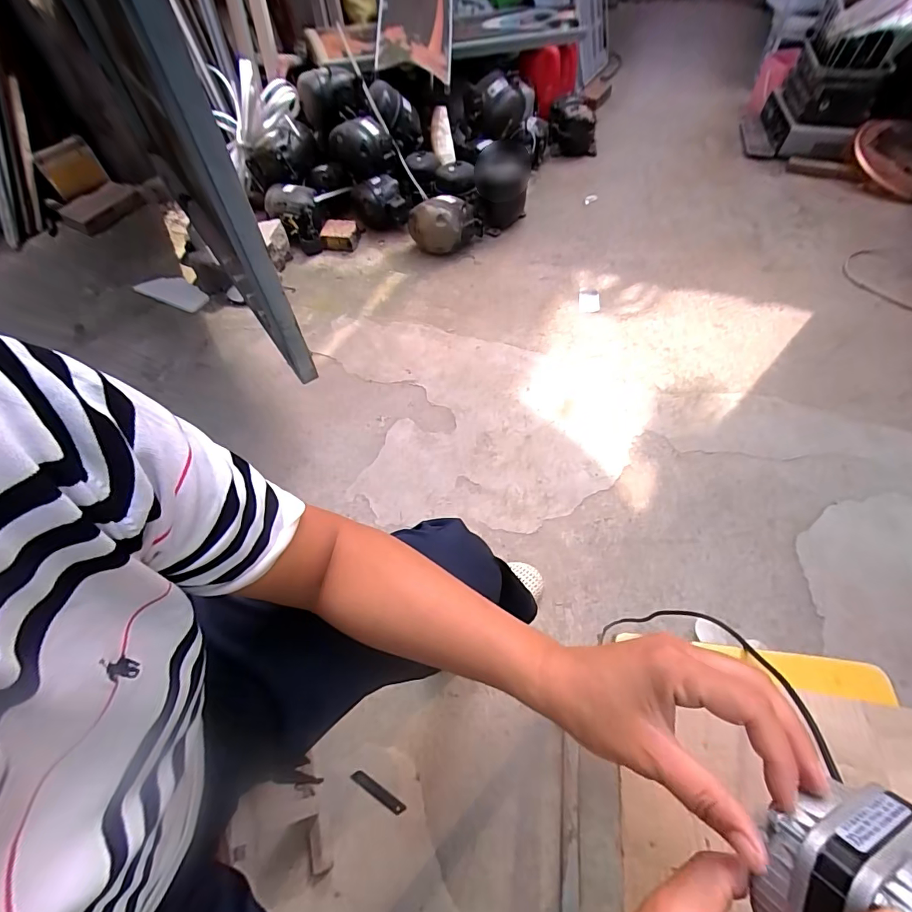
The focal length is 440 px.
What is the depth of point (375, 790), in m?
0.709
